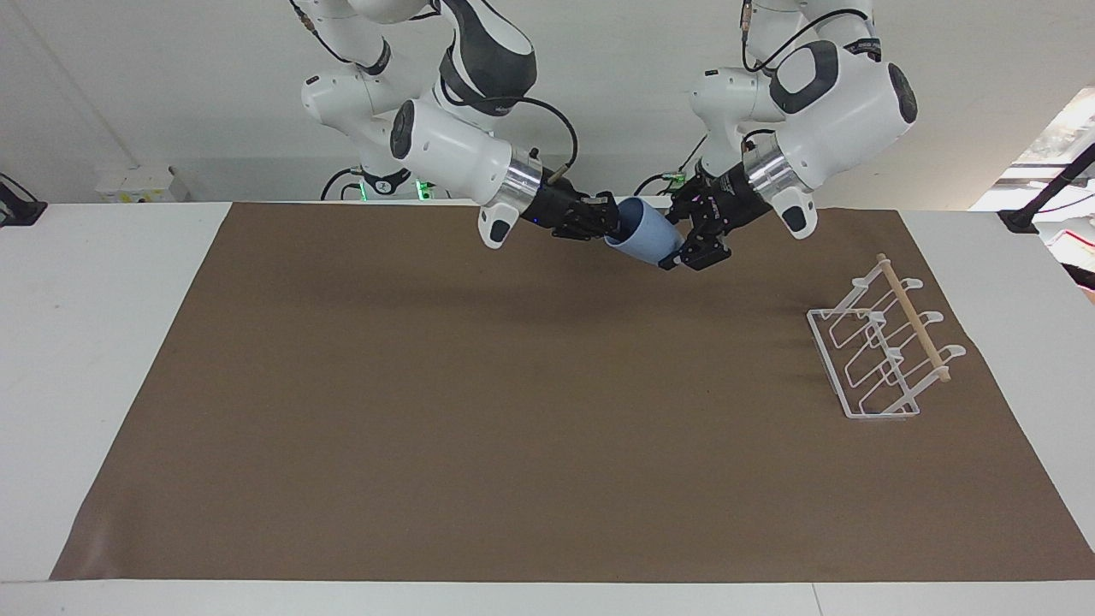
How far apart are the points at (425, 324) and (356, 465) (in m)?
0.29
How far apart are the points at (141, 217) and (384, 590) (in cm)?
101.0
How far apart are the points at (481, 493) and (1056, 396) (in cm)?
107.8
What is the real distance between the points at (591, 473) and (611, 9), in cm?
127.6
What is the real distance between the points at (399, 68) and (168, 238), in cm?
63.5
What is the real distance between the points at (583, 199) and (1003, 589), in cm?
85.7
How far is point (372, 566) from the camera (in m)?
0.79
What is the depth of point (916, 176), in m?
2.03
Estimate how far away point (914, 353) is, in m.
0.84
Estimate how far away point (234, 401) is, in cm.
94.2
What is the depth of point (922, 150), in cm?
193.2
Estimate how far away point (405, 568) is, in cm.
78.6
